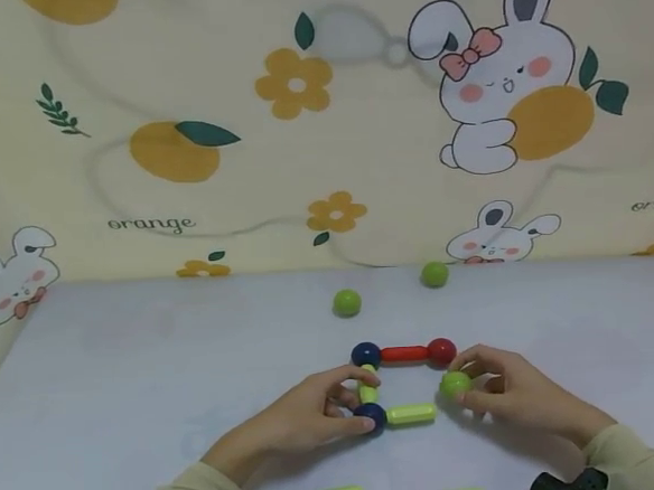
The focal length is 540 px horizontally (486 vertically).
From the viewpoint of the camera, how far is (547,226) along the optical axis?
2.145ft

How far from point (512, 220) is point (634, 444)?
321 millimetres

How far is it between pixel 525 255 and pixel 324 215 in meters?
0.286

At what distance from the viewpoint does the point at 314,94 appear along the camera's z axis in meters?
0.503

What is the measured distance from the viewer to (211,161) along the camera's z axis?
561mm

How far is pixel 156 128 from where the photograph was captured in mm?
525

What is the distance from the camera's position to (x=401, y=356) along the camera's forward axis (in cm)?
59.0

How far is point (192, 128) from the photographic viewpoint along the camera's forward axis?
1.736 feet

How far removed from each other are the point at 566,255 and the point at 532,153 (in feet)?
0.771

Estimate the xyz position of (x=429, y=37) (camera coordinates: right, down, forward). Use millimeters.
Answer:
(89, -196, 460)

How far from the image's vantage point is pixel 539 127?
526mm

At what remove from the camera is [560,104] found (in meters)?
0.503

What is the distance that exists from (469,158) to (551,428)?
307 mm

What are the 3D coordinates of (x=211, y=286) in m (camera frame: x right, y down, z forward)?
(-0.152, 0.062, 0.731)

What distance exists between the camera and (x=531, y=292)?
0.700 metres

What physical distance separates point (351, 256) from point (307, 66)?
0.988 ft

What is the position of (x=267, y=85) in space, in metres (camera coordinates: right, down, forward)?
(-0.052, -0.159, 0.497)
